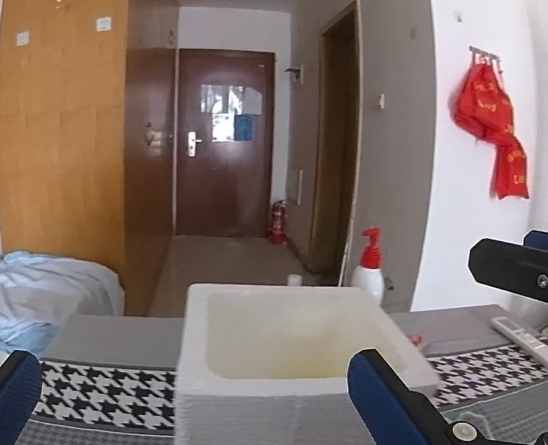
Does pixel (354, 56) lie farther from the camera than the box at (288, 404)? yep
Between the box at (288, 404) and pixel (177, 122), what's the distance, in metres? ~3.827 metres
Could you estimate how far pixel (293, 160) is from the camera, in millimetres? I'd say 3773 millimetres.
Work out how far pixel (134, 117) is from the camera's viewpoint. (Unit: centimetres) It's roughly 152.6 centimetres from the lens.
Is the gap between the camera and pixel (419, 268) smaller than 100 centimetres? nope
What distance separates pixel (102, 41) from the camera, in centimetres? Looks like 122.4 centimetres.
